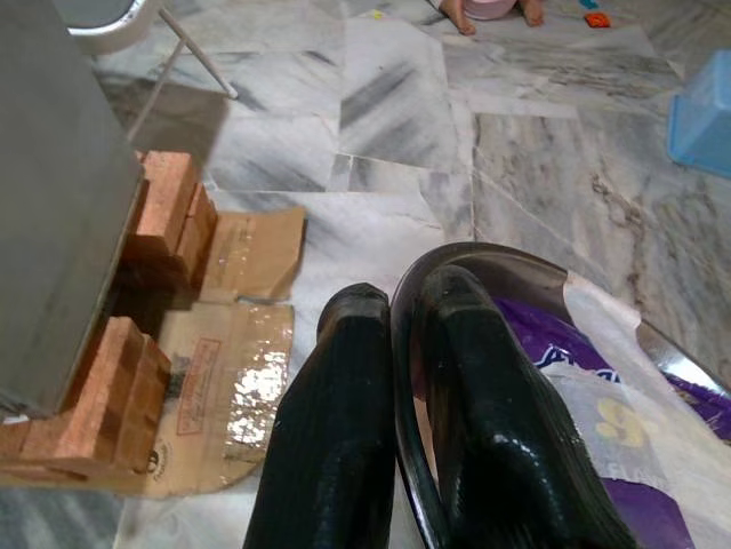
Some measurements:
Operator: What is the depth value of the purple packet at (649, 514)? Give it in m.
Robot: I'd say 0.108 meters.
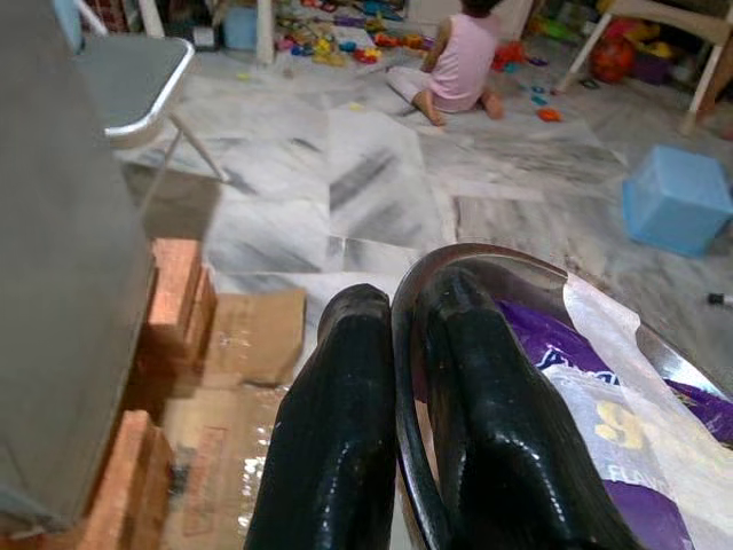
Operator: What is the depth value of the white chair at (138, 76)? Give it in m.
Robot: I'd say 0.891 meters.
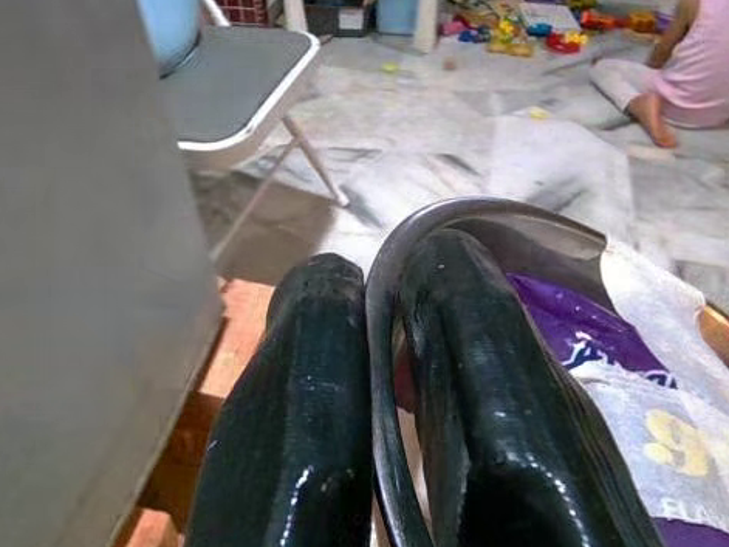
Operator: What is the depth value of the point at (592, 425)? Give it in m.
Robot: I'd say 0.064 meters.
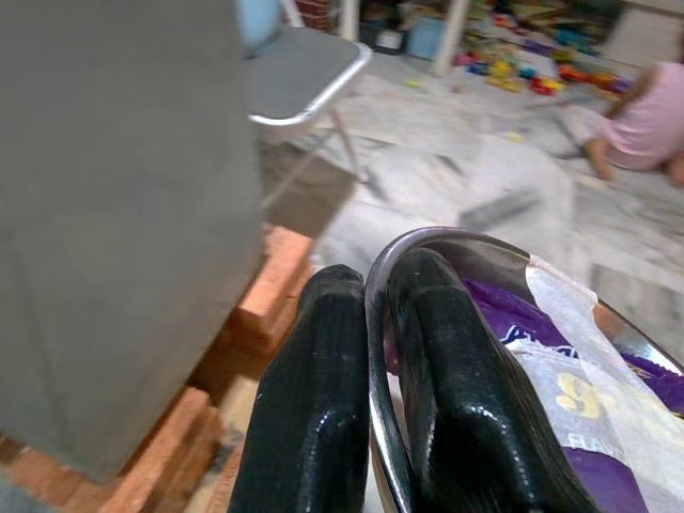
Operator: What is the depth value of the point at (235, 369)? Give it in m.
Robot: I'd say 0.871 meters.
